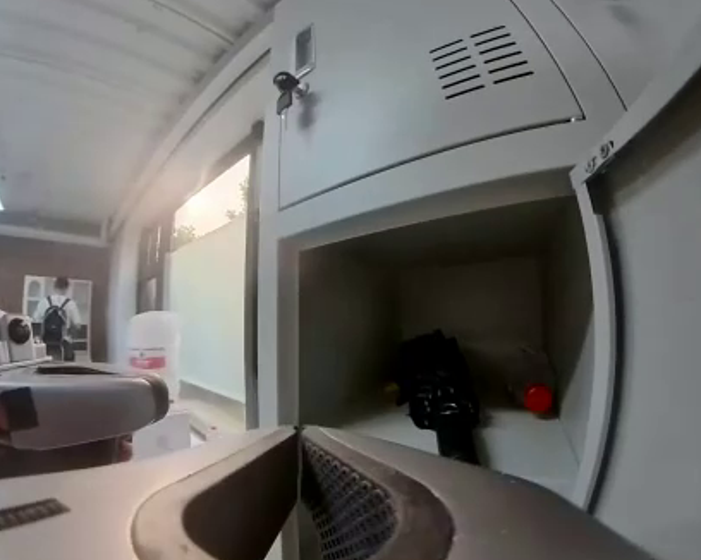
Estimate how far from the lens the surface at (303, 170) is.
approximately 9.9 inches
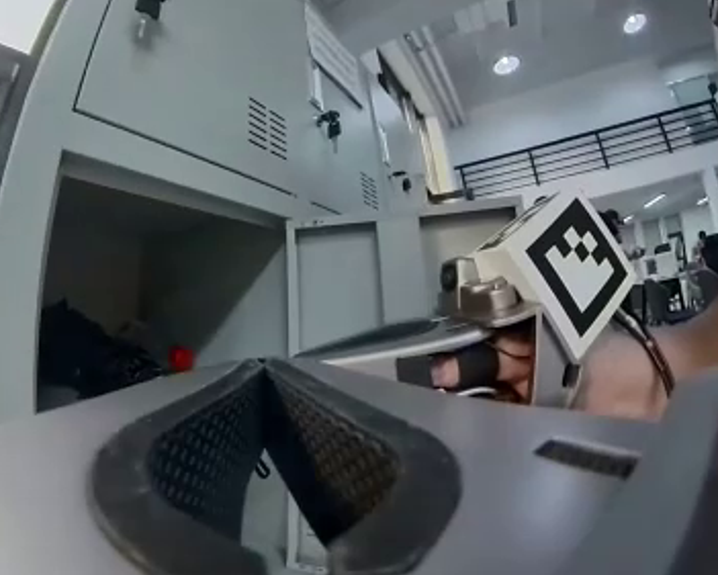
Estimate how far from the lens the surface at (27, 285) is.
approximately 4.4 inches
